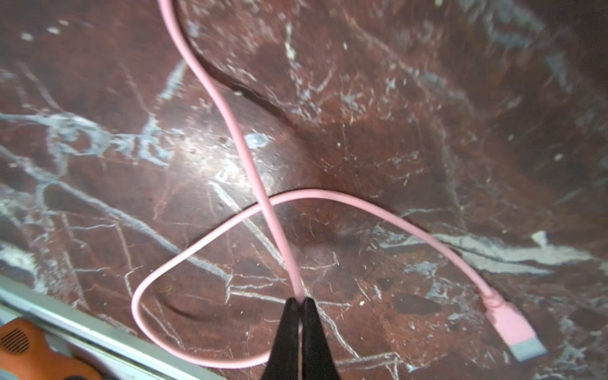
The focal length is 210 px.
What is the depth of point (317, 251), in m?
0.122
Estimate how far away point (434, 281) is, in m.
0.121
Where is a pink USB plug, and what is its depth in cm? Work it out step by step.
Pixel: (511, 325)
Opposite edges: (499, 334), (524, 317)
Apparent size = √((524 − 499)² + (334 − 317)²) = 30 px
Real size ≈ 1.6 cm
Depth = focal length × real size ÷ apparent size = 210 × 1.6 ÷ 30 = 11.2 cm
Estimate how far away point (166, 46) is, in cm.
9.6
